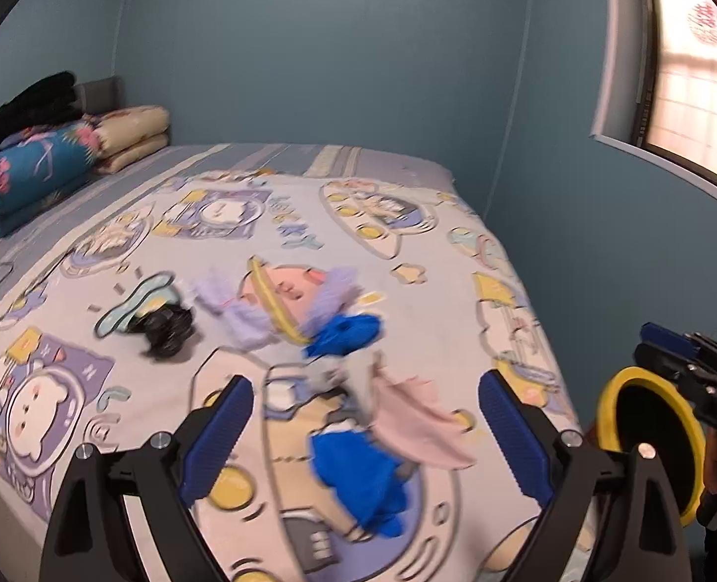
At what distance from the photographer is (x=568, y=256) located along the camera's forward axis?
32.30 inches

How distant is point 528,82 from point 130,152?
2092mm

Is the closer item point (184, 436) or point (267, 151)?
point (184, 436)

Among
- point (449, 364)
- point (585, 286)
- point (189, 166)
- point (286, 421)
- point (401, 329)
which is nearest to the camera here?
point (286, 421)

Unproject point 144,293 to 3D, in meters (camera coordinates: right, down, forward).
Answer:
(-0.333, 0.003, 0.389)

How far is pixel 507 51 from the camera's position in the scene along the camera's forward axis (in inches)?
42.77

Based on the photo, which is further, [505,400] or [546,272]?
[546,272]

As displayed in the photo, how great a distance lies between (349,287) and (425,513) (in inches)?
11.49

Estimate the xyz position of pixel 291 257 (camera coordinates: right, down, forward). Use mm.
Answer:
(-114, -57, 507)

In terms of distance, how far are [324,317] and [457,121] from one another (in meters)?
1.510

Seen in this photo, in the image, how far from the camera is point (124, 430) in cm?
21.0

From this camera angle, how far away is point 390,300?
0.427 metres

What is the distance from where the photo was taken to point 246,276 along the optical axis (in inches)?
17.40

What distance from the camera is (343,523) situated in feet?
0.609

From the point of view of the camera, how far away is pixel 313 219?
0.616 metres

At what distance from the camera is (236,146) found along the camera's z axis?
146.9 cm

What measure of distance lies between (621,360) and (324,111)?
1.682 meters

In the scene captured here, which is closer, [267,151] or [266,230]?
[266,230]

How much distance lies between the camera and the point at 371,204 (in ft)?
2.240

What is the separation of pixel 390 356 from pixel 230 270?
284 mm

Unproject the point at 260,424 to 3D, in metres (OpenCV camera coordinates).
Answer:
(-0.093, 0.124, 0.255)

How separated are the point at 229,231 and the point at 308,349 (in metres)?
0.365

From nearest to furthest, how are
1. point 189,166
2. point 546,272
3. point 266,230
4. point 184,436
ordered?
point 184,436
point 266,230
point 546,272
point 189,166
